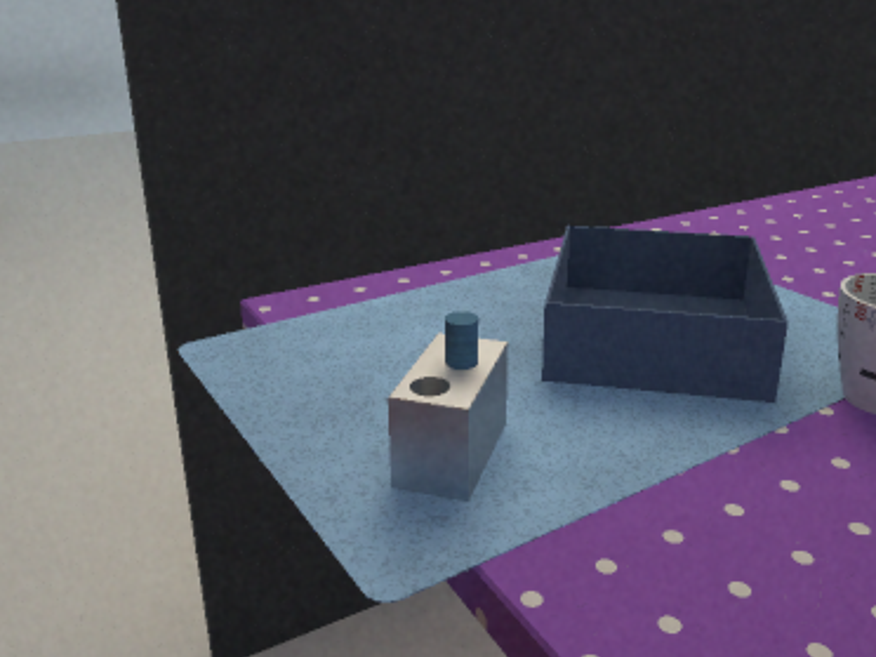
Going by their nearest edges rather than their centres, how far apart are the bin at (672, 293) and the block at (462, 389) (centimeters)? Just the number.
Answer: 6
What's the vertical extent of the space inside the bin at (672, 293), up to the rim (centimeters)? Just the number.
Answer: 5
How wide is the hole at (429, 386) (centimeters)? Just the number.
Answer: 2
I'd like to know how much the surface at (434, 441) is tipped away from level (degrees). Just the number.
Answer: 90
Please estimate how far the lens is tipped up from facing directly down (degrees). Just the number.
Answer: 66
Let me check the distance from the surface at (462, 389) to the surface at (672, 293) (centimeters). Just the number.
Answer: 29
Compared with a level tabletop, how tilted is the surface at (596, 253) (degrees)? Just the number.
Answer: 90
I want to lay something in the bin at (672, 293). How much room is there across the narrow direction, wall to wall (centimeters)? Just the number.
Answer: 13
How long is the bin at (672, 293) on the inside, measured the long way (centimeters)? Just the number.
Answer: 15
